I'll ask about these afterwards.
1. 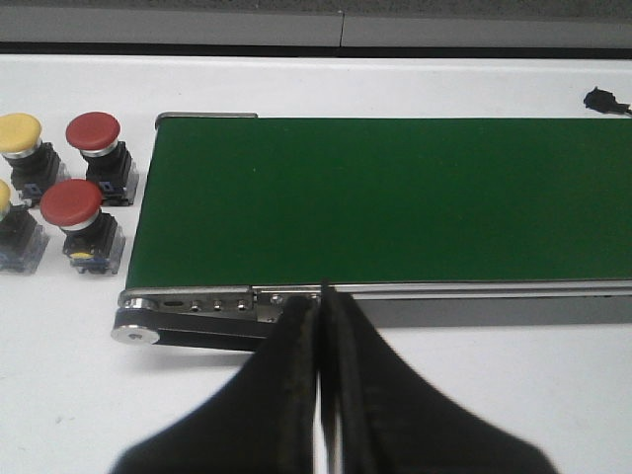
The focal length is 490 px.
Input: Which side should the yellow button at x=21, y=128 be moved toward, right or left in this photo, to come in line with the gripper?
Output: right
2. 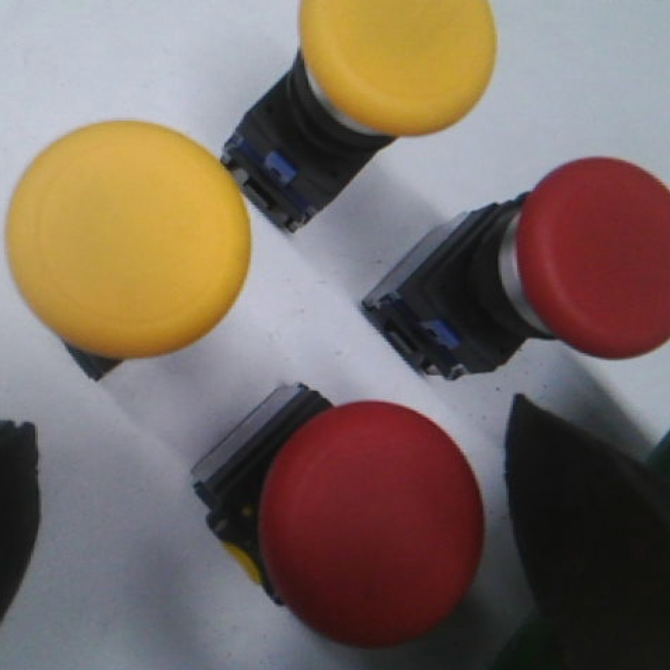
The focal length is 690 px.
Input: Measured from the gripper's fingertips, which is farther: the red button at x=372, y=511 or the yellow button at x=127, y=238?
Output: yellow button
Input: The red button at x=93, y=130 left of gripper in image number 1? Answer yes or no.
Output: yes
